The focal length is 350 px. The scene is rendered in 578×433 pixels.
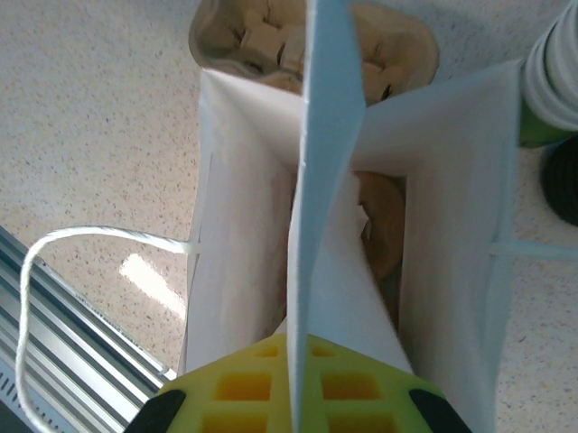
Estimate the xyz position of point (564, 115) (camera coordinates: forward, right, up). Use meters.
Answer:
(0.240, 0.188, 0.072)

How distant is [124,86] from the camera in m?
0.432

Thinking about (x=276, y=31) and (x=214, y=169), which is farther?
(x=276, y=31)

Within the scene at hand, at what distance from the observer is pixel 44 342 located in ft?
1.408

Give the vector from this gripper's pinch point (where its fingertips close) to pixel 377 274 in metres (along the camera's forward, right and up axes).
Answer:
(0.239, 0.081, -0.017)

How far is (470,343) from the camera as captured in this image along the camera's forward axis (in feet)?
0.421

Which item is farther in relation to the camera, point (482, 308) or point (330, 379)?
point (482, 308)

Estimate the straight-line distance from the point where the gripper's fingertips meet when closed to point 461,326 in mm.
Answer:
81

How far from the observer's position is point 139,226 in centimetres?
41.7

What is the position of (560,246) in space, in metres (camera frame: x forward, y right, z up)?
(0.339, 0.262, -0.026)

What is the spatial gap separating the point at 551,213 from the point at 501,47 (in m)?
0.176

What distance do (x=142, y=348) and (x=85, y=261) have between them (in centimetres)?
12.8

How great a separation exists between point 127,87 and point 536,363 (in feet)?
1.769

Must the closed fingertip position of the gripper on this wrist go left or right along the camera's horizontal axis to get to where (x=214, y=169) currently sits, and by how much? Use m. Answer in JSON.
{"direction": "left", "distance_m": 0.030}

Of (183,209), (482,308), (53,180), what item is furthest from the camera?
(53,180)

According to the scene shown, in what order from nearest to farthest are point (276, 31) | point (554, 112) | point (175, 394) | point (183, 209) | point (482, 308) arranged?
point (175, 394)
point (482, 308)
point (554, 112)
point (276, 31)
point (183, 209)

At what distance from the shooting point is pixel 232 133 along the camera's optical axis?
0.144 m

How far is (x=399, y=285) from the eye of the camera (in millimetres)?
331

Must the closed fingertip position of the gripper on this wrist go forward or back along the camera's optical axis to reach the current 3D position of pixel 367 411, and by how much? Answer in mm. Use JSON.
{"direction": "back", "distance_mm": 36}

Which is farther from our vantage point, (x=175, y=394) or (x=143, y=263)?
(x=143, y=263)

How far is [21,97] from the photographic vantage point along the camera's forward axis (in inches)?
18.00

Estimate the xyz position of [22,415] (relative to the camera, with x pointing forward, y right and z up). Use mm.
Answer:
(429, -328, -239)

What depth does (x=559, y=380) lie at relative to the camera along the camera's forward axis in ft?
1.092

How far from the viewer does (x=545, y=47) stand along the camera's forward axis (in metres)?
0.234

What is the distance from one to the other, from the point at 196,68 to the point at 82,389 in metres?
0.406

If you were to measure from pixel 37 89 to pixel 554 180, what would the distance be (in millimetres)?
596
